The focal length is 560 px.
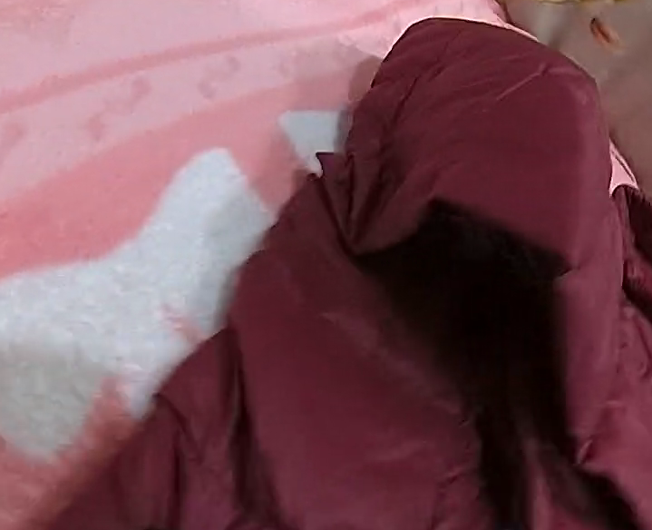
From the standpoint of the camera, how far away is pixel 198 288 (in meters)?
0.155

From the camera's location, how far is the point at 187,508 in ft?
0.361

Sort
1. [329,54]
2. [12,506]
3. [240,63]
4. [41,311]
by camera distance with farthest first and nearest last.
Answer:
1. [329,54]
2. [240,63]
3. [41,311]
4. [12,506]

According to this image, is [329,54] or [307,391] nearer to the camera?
[307,391]

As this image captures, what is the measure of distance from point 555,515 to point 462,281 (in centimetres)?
9.3

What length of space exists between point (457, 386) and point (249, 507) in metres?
0.087

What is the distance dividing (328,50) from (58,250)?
0.220 meters

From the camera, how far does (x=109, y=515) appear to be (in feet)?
0.328

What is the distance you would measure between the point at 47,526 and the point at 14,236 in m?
0.075

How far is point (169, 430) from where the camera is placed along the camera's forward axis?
4.75 inches

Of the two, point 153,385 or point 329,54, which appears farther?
point 329,54

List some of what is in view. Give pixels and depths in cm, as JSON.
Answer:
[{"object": "maroon quilted jacket", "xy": [380, 523], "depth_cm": 13.1}]

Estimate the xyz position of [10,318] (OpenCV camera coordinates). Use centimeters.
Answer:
(-7.6, 1.0, 11.9)

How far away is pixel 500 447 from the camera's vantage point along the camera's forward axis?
0.558 ft

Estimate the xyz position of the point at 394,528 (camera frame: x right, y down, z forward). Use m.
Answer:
(0.018, 0.068, 0.132)

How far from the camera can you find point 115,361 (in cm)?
12.8

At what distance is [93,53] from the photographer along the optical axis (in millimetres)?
194

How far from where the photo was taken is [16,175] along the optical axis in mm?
142
